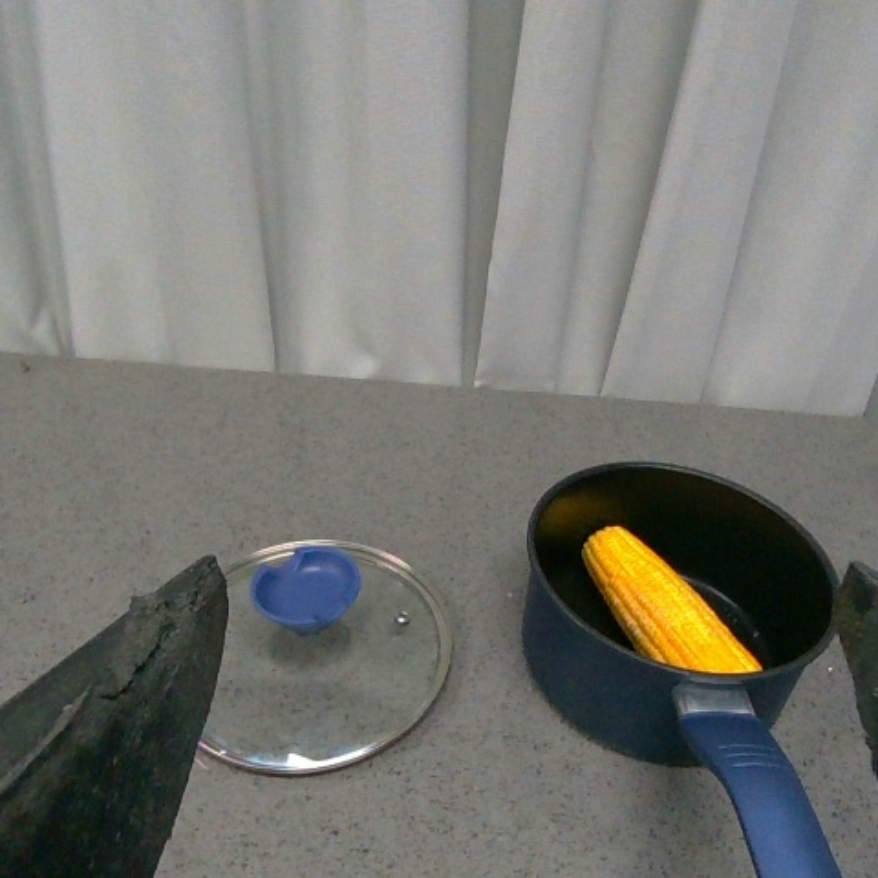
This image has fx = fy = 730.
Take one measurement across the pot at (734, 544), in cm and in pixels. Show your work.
Physical size ≈ 14.3 cm
Edge pixels: (531, 671), (804, 668)
Size in the image = √((804 - 531)² + (671 - 668)²) = 273 px
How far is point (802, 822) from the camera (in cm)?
26.8
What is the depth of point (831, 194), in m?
0.605
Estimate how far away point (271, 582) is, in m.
0.414
